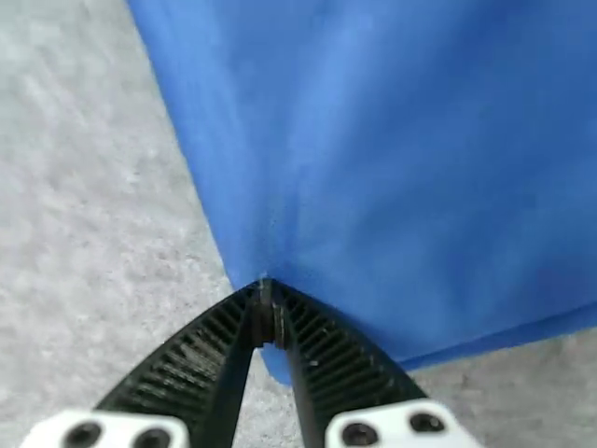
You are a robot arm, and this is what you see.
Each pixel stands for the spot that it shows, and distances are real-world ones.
The direct distance between the spot at (90, 167) and the spot at (296, 359) works out to 8.9cm.
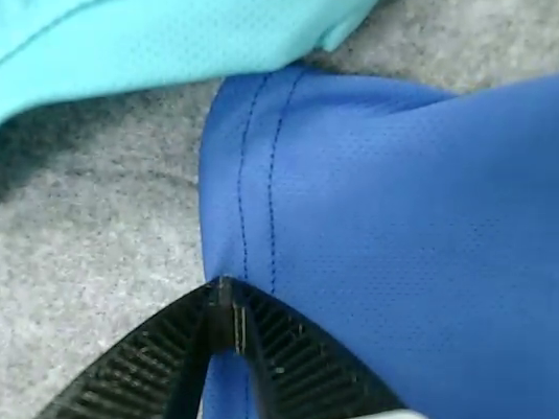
The direct distance between the spot at (176, 246) and the spot at (557, 372) works out to 9.7cm.
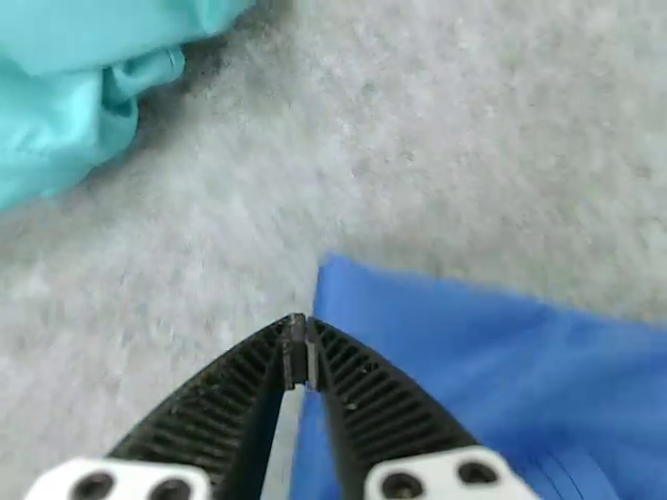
The direct distance between the spot at (195, 276) and the spot at (620, 189) works out to 17.9cm.
